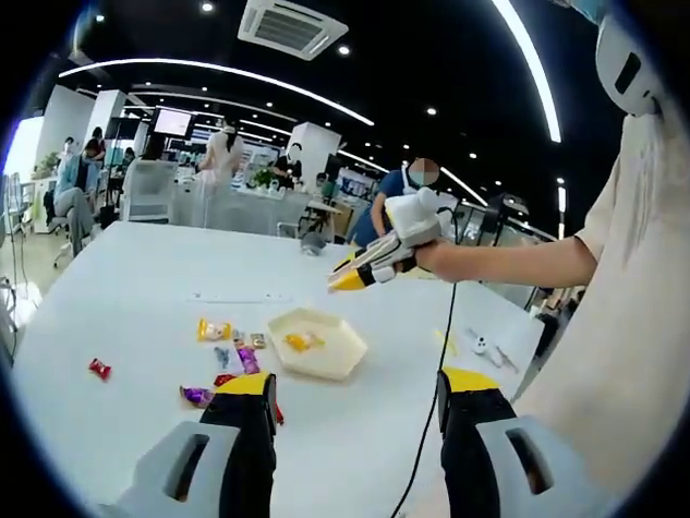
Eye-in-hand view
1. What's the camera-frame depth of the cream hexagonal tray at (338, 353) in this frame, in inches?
approx. 18.4 inches
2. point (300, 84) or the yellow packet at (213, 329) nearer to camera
the yellow packet at (213, 329)
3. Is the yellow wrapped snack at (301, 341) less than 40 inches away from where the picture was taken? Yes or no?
yes
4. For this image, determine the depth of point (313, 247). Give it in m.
approx. 1.051 metres
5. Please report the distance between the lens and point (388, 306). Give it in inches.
approx. 30.7 inches
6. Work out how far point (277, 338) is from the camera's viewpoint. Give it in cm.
approx. 44.5 centimetres
